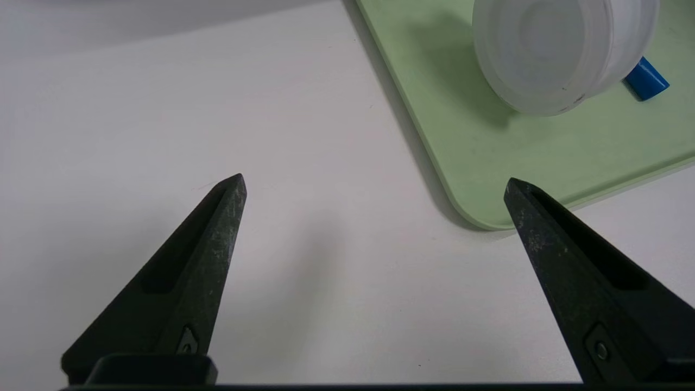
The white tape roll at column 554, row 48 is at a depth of 21 cm.
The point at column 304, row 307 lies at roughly 21 cm from the camera.
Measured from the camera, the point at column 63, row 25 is 26 cm away.
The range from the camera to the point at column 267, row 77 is 26 cm.
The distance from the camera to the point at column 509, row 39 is 24 cm.
